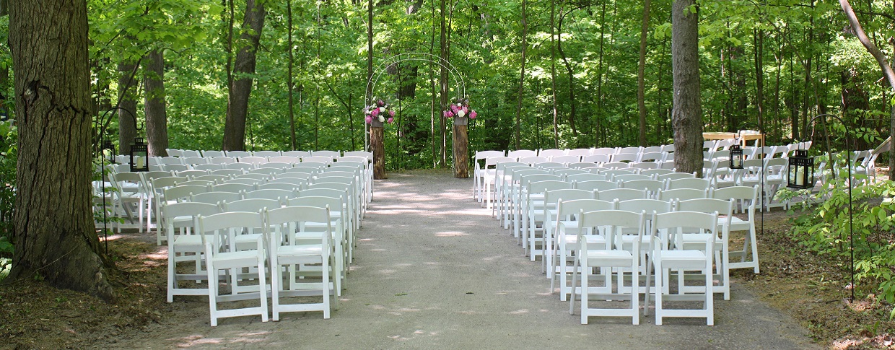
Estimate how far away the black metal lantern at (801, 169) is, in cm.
720.7
